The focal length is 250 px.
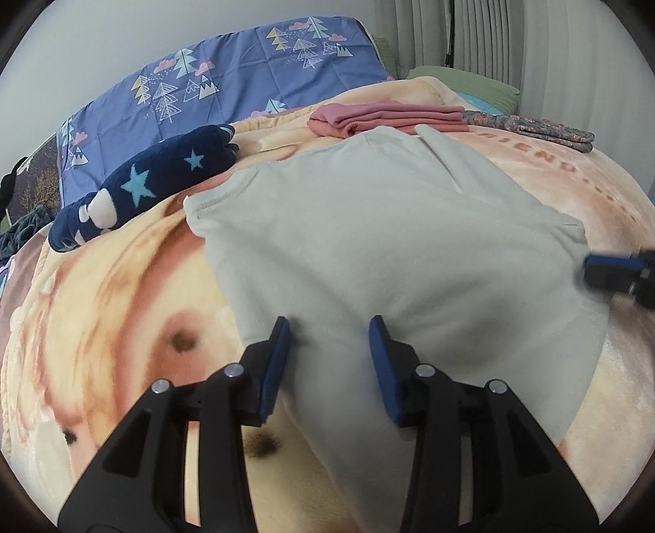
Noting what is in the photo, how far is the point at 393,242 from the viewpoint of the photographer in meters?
0.142

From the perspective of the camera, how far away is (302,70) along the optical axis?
0.795 meters

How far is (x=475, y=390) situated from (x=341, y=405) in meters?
0.052

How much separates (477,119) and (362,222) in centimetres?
48.0

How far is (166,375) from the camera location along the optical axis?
112 mm

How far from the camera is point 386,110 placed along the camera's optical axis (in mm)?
276

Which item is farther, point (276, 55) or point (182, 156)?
point (276, 55)

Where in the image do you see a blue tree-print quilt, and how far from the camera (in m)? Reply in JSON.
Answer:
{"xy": [229, 90], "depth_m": 0.726}

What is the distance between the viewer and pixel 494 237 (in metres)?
0.129

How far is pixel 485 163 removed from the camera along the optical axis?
16.8 cm

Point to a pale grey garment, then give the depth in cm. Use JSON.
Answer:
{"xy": [389, 246], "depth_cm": 14.1}

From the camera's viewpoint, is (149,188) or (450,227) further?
(149,188)

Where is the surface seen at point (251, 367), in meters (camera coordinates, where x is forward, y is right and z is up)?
(0.079, -0.026, -0.037)

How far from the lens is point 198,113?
0.706 m

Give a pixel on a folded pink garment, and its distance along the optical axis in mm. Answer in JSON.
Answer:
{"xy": [385, 117], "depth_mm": 275}

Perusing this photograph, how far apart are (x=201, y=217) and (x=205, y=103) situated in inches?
32.53

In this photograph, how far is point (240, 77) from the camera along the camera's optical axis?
725mm

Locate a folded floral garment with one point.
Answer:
(532, 127)

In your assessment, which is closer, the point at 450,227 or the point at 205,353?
the point at 205,353

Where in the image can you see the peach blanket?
[102, 295]

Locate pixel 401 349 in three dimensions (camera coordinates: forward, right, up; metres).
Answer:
(0.088, 0.027, -0.033)

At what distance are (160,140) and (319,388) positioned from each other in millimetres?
955
